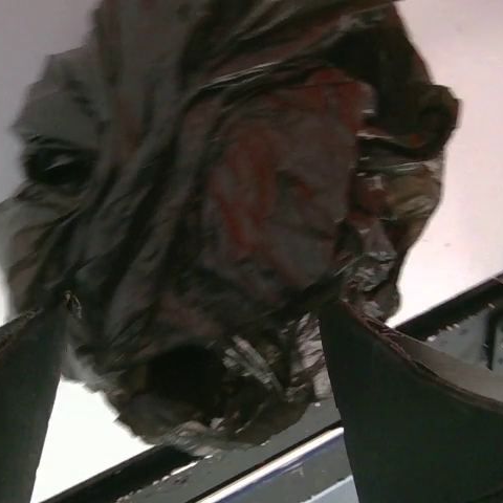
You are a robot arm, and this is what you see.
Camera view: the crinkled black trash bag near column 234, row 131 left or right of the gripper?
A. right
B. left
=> A
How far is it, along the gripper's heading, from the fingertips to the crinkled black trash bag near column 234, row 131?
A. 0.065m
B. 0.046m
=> B
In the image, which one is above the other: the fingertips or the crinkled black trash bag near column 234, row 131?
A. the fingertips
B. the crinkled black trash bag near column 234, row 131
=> B
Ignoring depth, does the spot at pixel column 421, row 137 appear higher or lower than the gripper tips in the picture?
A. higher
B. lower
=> A
